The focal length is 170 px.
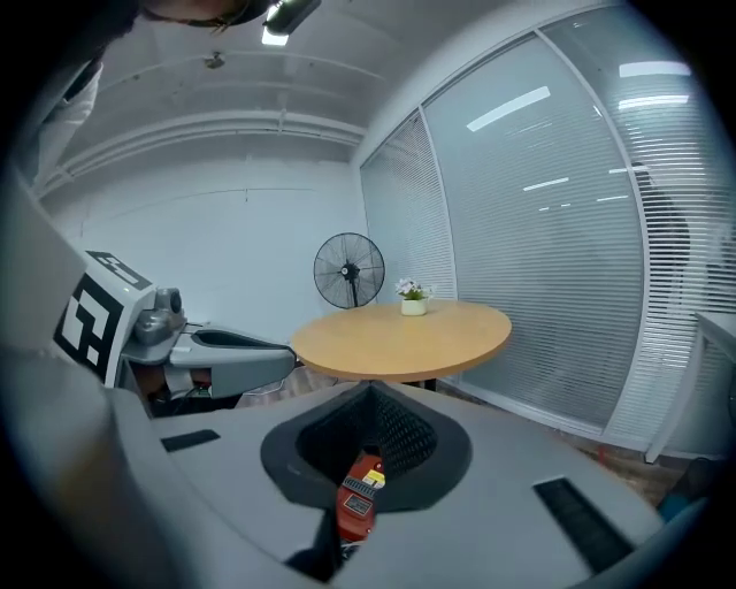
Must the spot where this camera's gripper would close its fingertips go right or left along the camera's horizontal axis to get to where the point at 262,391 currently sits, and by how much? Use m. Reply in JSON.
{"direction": "left", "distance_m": 1.046}

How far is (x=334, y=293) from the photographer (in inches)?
70.97

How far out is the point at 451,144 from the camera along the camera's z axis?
0.911m

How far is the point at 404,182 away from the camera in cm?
135.9

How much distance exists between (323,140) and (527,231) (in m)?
2.597

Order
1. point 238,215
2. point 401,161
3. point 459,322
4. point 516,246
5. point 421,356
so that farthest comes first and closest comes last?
1. point 238,215
2. point 401,161
3. point 516,246
4. point 459,322
5. point 421,356

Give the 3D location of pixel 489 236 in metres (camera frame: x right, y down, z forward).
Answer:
(0.697, -0.355, 0.886)

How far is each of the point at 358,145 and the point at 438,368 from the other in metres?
2.563

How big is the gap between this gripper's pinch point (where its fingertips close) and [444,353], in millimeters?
382

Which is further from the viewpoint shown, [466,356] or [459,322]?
[459,322]

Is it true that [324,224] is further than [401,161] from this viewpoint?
Yes

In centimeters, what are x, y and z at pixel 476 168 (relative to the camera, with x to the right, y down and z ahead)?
(64.6, -78.9, 83.1)

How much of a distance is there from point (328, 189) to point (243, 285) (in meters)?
1.505

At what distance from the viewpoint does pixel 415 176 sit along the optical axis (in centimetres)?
124.1

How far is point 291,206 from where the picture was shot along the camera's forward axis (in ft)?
5.725

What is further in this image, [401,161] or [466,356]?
[401,161]

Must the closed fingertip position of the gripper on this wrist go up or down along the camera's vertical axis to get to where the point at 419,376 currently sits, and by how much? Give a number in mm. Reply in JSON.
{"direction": "down", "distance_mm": 127}

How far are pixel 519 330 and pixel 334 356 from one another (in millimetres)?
1017

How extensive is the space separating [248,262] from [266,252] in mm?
213

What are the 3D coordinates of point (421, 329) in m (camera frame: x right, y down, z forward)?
(0.185, 0.126, 0.628)

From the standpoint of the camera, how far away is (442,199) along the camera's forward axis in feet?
3.604

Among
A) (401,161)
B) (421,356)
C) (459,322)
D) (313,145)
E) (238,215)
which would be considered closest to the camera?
(421,356)

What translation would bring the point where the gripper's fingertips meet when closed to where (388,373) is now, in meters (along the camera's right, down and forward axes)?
(0.043, 0.122, 0.264)

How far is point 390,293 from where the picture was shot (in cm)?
182.7

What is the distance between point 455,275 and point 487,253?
0.266 m

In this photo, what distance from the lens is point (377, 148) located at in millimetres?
1532

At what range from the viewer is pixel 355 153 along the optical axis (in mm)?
1876
